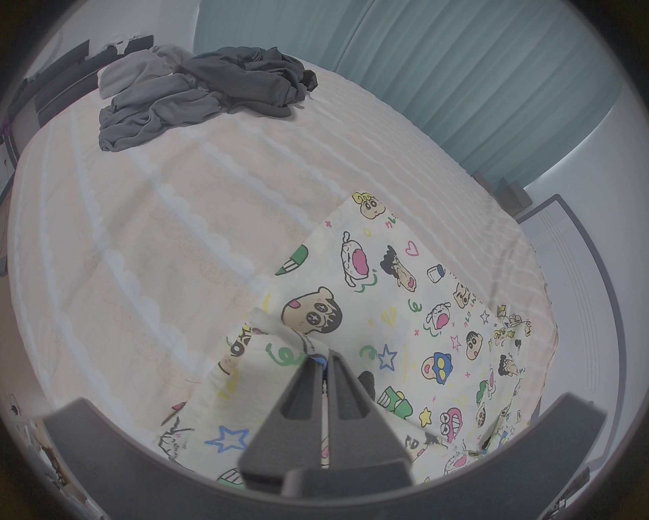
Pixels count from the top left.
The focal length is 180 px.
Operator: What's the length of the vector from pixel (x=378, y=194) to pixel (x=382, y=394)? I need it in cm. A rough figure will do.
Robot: 25 centimetres
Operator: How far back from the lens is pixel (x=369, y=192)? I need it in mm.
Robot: 244 millimetres
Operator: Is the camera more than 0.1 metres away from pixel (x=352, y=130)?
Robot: yes
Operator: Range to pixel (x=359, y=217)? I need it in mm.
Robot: 203 millimetres
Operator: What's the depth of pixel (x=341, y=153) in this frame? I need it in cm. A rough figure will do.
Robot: 27 centimetres
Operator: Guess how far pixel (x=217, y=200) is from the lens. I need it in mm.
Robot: 150 millimetres
